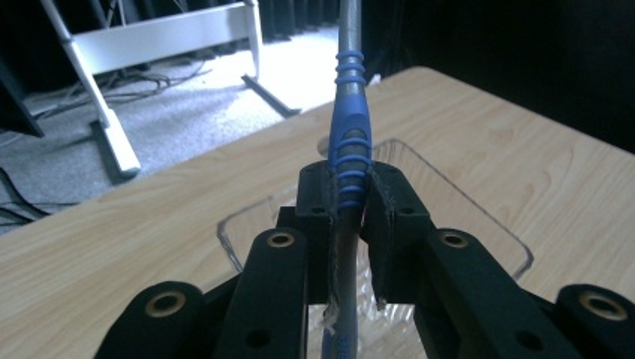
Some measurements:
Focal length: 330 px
the spot at column 63, row 338 depth value: 8.4 inches.
distance from camera to the toothbrush at column 349, row 141: 3.9 inches.
the spot at column 451, row 293 camera range: 2.4 inches.
the spot at column 547, row 106 distance from lens: 43.5 inches.
depth of the spot at column 550, row 35: 40.1 inches.
front-most of the spot at column 508, row 156, the spot at column 190, row 204: The spot at column 190, row 204.
the spot at column 298, row 24 range from camera: 88.3 inches.
